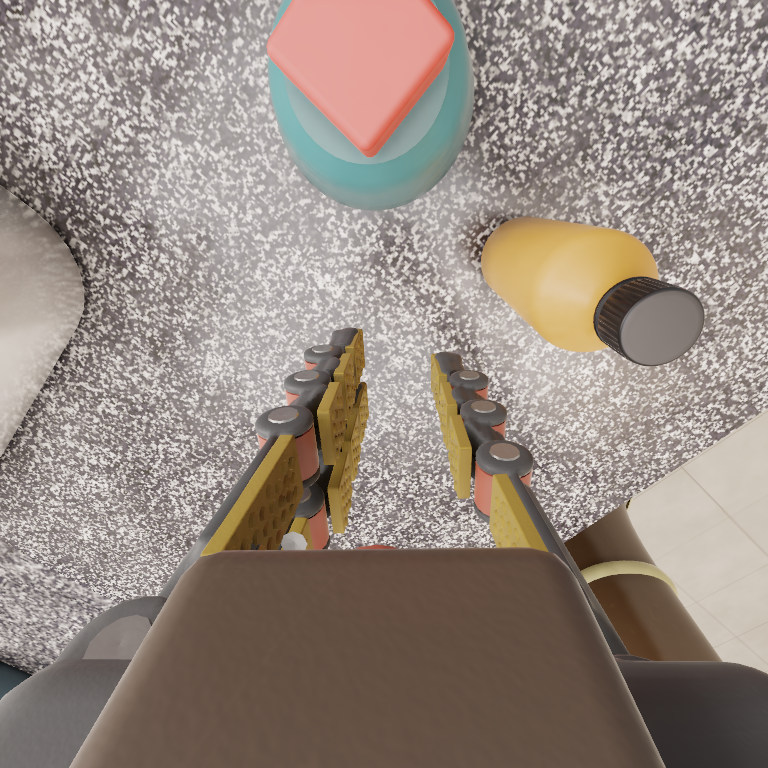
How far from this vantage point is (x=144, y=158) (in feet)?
0.823

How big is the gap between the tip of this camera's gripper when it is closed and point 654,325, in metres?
0.092

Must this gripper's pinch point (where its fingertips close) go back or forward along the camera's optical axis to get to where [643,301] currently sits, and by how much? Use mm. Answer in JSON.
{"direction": "back", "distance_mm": 47}

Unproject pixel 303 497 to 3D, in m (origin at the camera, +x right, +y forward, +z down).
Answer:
(-0.023, 0.114, 0.032)

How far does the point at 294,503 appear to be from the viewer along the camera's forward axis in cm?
9.8

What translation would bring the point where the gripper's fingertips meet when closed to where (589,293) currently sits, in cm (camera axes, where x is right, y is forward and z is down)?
(7.0, -1.9, -3.7)

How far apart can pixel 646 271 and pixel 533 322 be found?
4.4 centimetres

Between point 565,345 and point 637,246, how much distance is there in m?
0.045

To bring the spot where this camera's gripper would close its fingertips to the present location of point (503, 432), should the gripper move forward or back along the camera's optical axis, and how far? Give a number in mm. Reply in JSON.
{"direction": "back", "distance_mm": 39}

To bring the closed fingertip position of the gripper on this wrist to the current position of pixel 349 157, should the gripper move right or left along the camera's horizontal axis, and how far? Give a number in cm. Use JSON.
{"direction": "left", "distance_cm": 2.2}

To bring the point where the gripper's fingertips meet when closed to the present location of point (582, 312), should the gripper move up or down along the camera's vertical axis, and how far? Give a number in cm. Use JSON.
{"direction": "up", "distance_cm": 3.0}

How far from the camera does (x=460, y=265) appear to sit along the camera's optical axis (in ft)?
0.897

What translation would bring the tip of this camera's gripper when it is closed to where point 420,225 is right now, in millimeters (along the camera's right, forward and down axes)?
(18, 95, -106)

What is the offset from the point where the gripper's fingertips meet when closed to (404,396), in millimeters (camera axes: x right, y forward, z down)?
(10, 147, 7)

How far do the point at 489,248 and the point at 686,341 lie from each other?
0.145m

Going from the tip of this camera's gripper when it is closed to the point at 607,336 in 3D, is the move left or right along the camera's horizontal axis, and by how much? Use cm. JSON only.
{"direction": "right", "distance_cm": 6.9}

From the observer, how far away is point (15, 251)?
0.766ft

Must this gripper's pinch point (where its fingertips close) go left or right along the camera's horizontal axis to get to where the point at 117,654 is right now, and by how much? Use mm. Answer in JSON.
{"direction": "left", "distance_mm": 39}

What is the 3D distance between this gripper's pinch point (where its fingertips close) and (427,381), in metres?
0.144

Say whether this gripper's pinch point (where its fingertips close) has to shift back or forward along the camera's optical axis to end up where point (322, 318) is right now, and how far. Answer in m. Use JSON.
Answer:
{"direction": "forward", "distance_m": 0.123}
